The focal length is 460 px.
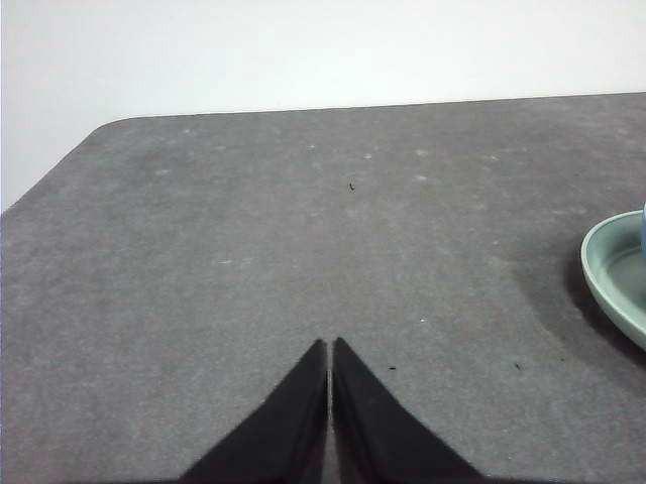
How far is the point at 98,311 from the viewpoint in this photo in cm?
31.9

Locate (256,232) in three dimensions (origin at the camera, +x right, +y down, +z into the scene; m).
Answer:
(-0.065, -0.009, 0.403)

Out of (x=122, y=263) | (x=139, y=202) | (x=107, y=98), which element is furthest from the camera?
(x=107, y=98)

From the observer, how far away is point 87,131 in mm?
694

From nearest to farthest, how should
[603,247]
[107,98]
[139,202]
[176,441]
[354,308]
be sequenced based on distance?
[176,441] → [354,308] → [603,247] → [139,202] → [107,98]

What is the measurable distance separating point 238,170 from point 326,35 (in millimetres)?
265

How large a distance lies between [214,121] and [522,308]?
52.0cm

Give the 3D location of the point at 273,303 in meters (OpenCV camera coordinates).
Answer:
(-0.041, 0.043, 0.322)

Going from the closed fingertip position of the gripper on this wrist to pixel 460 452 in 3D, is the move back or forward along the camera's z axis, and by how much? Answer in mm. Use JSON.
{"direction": "forward", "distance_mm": 101}

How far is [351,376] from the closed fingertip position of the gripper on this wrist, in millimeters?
25

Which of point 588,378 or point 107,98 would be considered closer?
point 588,378

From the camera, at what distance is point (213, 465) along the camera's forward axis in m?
0.07

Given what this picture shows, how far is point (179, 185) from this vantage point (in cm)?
49.1

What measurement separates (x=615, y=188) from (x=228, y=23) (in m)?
0.52

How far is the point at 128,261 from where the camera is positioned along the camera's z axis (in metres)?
0.37

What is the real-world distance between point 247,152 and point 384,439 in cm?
52.0

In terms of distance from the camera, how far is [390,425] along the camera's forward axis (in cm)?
8.0

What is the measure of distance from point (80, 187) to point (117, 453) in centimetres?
35.1

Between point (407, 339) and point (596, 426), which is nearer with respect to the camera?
point (596, 426)

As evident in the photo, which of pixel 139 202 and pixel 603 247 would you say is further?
pixel 139 202

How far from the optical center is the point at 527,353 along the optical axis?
0.28 meters

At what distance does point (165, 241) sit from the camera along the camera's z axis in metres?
0.39

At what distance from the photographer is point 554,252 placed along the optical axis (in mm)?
364

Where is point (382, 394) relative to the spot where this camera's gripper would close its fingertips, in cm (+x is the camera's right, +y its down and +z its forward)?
(0.9, 0.1, -3.2)

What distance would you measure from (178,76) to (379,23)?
11.60 inches

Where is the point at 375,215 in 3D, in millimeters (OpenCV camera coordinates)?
(42, -25, 424)

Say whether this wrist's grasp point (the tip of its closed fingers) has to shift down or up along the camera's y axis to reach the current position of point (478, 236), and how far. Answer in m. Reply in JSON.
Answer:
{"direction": "up", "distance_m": 0.035}
